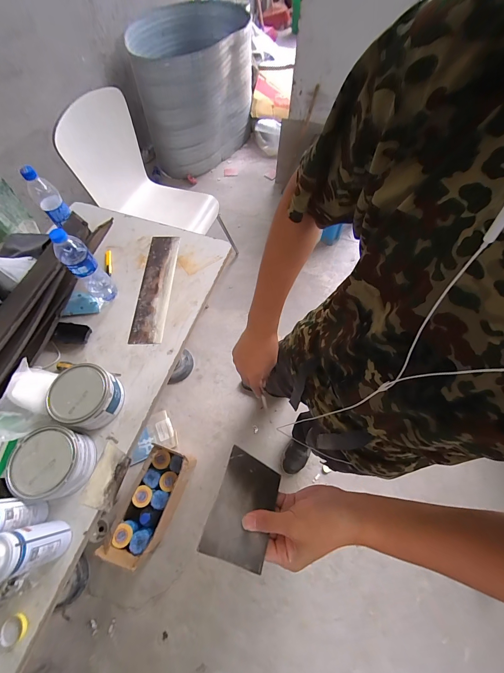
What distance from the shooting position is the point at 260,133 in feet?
7.189

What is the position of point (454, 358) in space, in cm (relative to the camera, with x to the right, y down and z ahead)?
(18.8, 2.0, 26.6)

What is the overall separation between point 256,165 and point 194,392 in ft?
5.659

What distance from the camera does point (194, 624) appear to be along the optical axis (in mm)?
1035

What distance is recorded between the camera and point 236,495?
365 mm

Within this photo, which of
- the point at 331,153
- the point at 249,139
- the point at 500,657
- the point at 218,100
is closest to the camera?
the point at 331,153

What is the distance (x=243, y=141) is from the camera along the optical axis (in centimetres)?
226.2

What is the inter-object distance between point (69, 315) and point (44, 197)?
0.307 metres

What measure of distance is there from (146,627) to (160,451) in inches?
24.11

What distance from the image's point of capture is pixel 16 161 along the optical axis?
1.387 metres

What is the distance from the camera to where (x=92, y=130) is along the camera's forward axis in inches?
43.12

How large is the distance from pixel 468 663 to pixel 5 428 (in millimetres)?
1610

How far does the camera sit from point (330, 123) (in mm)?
293

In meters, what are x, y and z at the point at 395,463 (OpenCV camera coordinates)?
(0.249, 0.219, 0.495)

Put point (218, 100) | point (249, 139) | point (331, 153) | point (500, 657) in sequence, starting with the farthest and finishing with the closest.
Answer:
point (249, 139) → point (218, 100) → point (500, 657) → point (331, 153)

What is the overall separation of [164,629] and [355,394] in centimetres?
123.0

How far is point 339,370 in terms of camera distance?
0.447 m

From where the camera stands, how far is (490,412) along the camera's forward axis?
25.3 centimetres

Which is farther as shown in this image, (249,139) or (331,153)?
(249,139)

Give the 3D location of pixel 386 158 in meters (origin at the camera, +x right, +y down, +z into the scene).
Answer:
(0.117, -0.155, 0.249)

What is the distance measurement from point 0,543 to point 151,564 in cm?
95.8

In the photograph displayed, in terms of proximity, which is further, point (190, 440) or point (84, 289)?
point (190, 440)

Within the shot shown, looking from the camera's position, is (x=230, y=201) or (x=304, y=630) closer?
(x=304, y=630)
